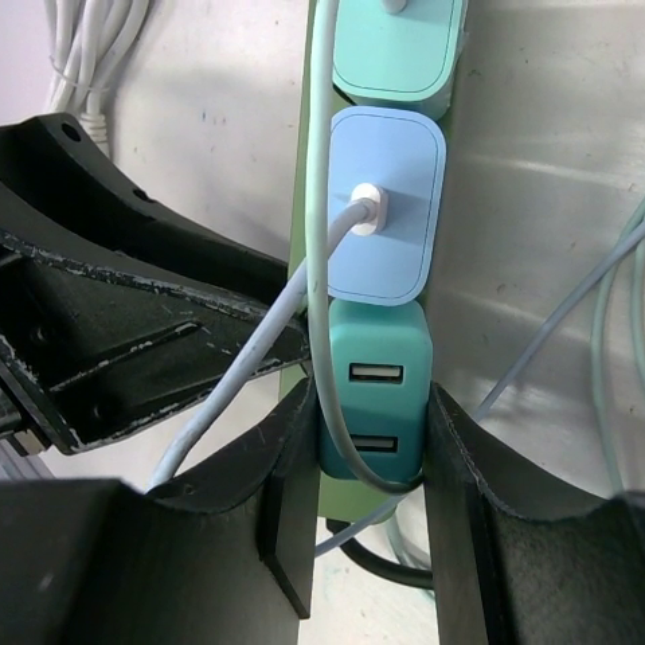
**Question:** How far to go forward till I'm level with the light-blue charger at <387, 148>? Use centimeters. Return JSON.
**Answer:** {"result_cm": 2.8}

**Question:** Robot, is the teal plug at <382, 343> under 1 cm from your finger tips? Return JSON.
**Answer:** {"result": false}

